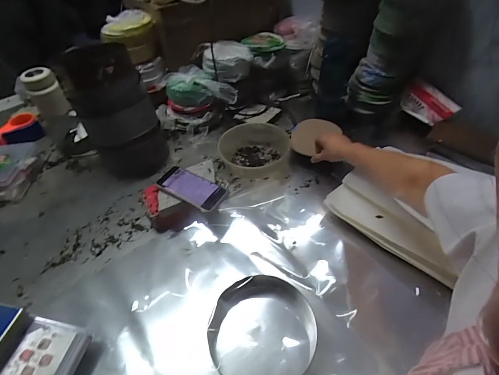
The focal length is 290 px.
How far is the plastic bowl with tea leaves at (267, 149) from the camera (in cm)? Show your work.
Endpoints: (217, 149), (291, 149)
True size ≈ 21.3 cm
Size in pixels = 291 − 217 = 74 px
Depth = focal length × true size / size in pixels = 290 × 21.3 / 74 = 83.5 cm
